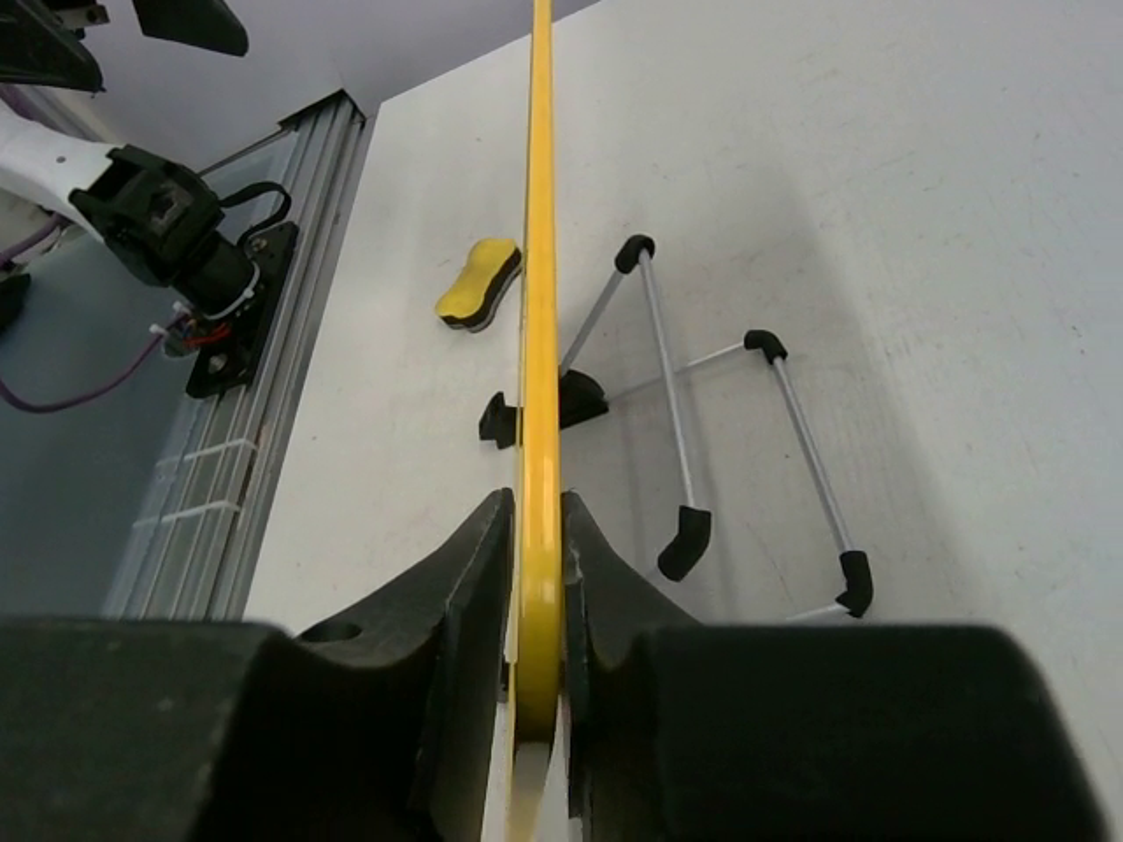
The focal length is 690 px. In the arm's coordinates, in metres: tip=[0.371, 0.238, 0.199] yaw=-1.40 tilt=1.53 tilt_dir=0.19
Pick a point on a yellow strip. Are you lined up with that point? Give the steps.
Yellow strip: pixel (536, 670)
Spot straight below the gripper: (707, 713)
Error right in the picture ≈ 0.012 m (measured in the arm's xy plane; from this camera angle, the point appears left of the landing spot)
Error up in the picture ≈ -0.044 m (measured in the arm's xy plane; from this camera angle, the point appears above the landing spot)
Picture right, in the arm's axes = (cos(yaw), sin(yaw)) = (cos(-1.40), sin(-1.40)) = (0.170, -0.985)
Picture up, in the arm's axes = (-sin(yaw), cos(yaw)) = (0.985, 0.170)
Move = error right · picture right + error up · picture up = 0.012 · (0.170, -0.985) + (-0.044) · (0.985, 0.170) = (-0.041, -0.019) m
Goal = tip + move = (0.371, 0.238) + (-0.041, -0.019) = (0.330, 0.219) m
Length of the move = √((-0.041)² + (-0.019)²) = 0.045 m
Lined up (within 0.02 m)? 0.045 ≥ 0.02, so no
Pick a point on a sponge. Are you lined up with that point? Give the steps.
Sponge: pixel (469, 306)
Spot straight below the gripper: (707, 713)
Error right in the picture ≈ -0.125 m
Error up in the picture ≈ 0.269 m
Picture right, in the arm's axes = (cos(yaw), sin(yaw)) = (cos(-1.40), sin(-1.40)) = (0.170, -0.985)
Picture up, in the arm's axes = (-sin(yaw), cos(yaw)) = (0.985, 0.170)
Move = error right · picture right + error up · picture up = -0.125 · (0.170, -0.985) + 0.269 · (0.985, 0.170) = (0.244, 0.169) m
Goal = tip + move = (0.371, 0.238) + (0.244, 0.169) = (0.615, 0.407) m
Length of the move = √(0.244² + 0.169²) = 0.297 m
Lined up (within 0.02 m)? 0.297 ≥ 0.02, so no
